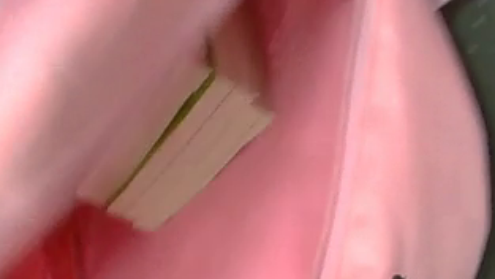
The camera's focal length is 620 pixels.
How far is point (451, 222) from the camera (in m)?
0.245
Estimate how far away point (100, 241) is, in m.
0.417
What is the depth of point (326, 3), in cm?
32.8
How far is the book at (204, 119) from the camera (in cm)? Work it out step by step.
True size ≈ 12.2 cm
Edges: (117, 215), (258, 61)
Size in pixels = √((258 - 117)² + (215 - 61)²) = 209 px
Distance = focal length · true size / size in pixels = 620 · 12.2 / 209 = 36.2 cm
